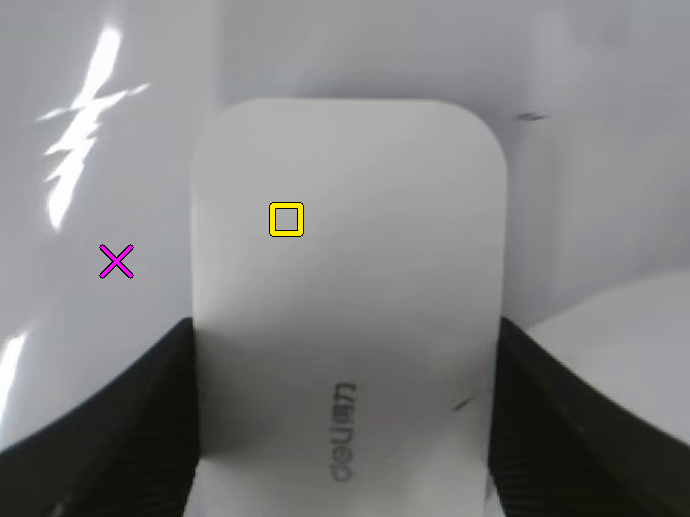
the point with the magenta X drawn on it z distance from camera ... 14.2 cm.
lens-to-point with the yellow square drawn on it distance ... 10.0 cm.
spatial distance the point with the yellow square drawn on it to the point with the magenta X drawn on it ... 6.6 cm.
